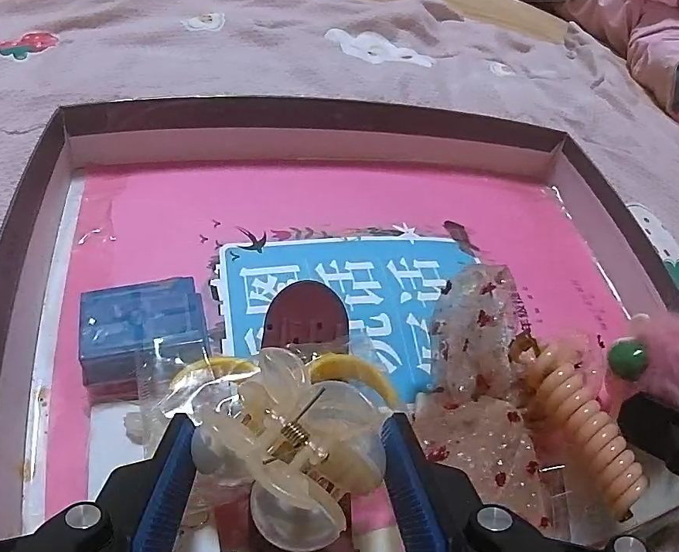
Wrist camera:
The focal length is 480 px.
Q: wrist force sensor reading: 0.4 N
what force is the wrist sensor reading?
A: 0.4 N
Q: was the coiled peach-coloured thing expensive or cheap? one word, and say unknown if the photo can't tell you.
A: unknown
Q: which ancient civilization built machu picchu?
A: the inca
Q: Give the depth of the shallow tray near (9, 253) relative to the camera. Give it in cm.
A: 14.4
Q: Give me the range from the camera to the spot near (307, 319). Give it in cm.
A: 17.0
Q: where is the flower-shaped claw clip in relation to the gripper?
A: the claw clip is between the gripper's two jaws.
Q: At what distance from the camera does point (34, 391) appear? Give it in cm.
A: 14.2
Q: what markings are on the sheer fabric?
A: the sheer fabric has small red spots scattered over it.
